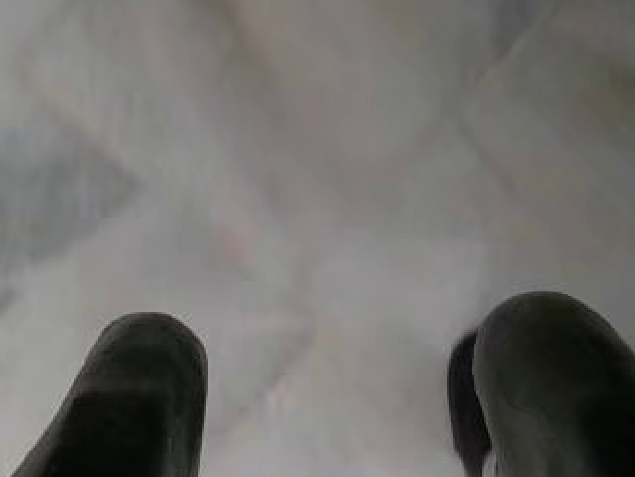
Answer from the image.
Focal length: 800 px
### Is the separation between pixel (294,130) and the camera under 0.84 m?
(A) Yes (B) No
(A) Yes

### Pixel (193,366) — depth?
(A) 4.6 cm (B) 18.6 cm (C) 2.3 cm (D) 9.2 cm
(D) 9.2 cm

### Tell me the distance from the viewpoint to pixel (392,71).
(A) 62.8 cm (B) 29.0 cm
(A) 62.8 cm

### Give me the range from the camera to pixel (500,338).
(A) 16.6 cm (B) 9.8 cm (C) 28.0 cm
(B) 9.8 cm

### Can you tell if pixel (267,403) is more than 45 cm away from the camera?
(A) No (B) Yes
(B) Yes

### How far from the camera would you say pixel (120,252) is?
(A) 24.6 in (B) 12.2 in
(A) 24.6 in

